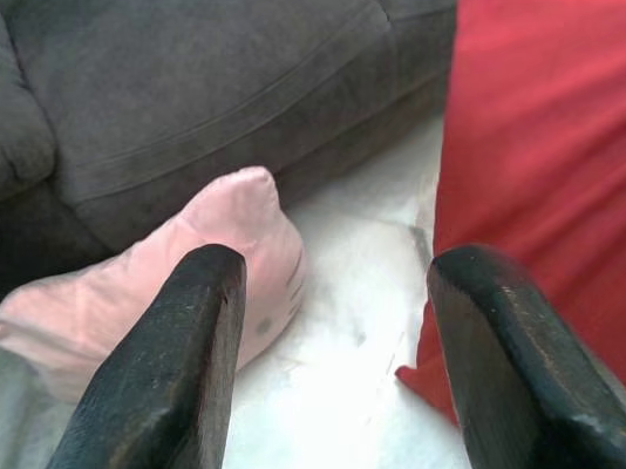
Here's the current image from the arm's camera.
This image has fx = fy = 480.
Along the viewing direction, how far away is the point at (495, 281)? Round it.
From where the picture was taken, the point at (495, 281) is about 8 centimeters away.
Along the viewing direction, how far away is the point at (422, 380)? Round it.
The z-distance from the camera to the point at (422, 380) is 67 centimeters.
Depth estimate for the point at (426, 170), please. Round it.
The camera is separated from the point at (426, 170) by 91 centimeters.
